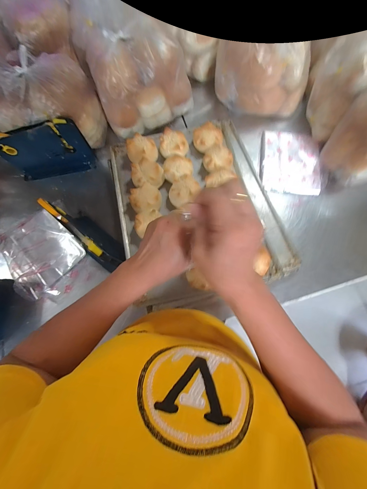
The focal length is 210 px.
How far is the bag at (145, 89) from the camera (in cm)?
55.7
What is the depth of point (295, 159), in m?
0.577
